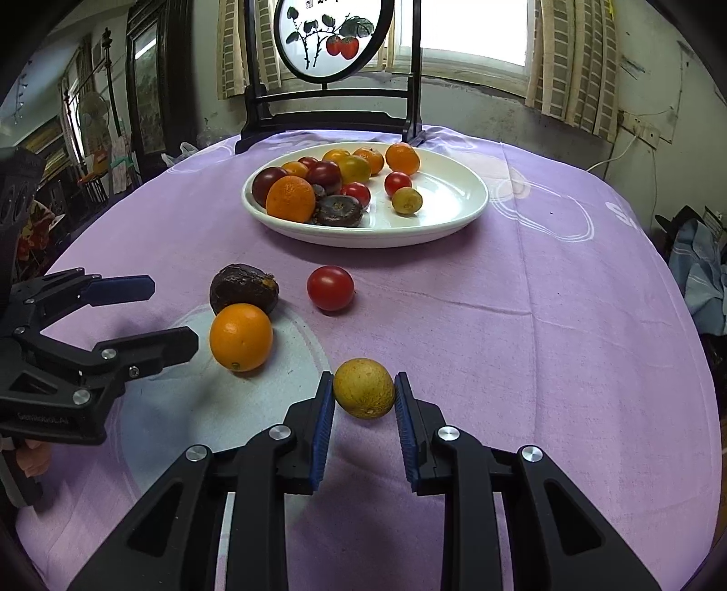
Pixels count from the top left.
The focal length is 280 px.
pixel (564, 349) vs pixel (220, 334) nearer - pixel (220, 334)
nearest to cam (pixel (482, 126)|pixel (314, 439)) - pixel (314, 439)
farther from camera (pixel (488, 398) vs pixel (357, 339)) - pixel (357, 339)
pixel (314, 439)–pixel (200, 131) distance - 180.9 centimetres
